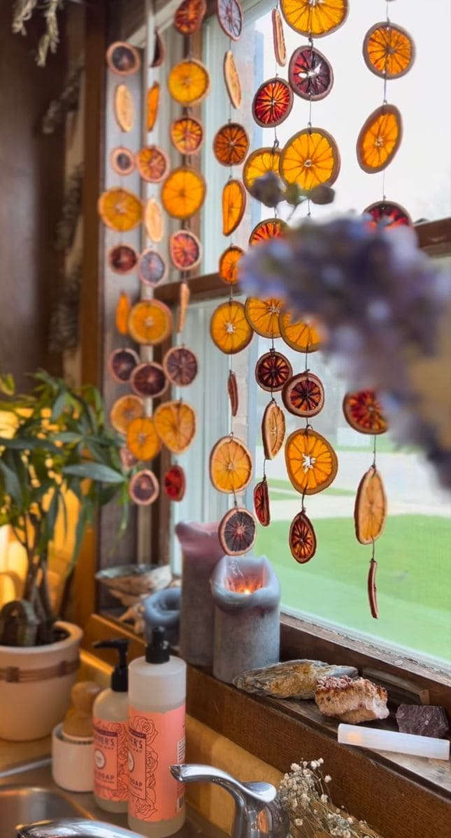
When sizing up the flameless pillar candle at (245, 616) and the soap dispenser bottle at (112, 734), the larger one is the soap dispenser bottle.
